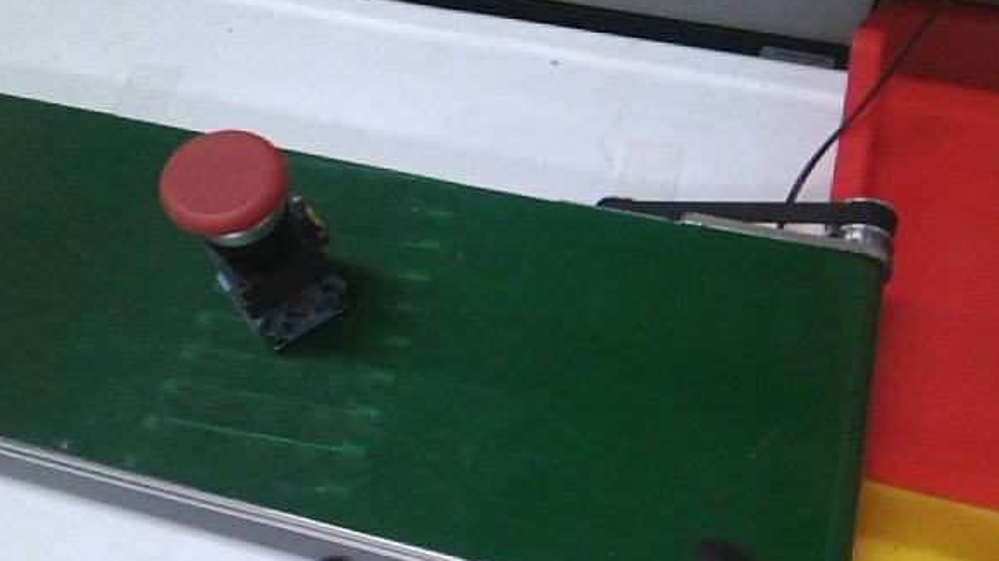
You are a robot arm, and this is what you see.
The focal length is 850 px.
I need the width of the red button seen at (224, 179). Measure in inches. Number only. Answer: 1.4
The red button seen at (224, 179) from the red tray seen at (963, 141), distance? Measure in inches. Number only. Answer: 14.0
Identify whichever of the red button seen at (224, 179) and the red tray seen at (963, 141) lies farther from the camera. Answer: red tray
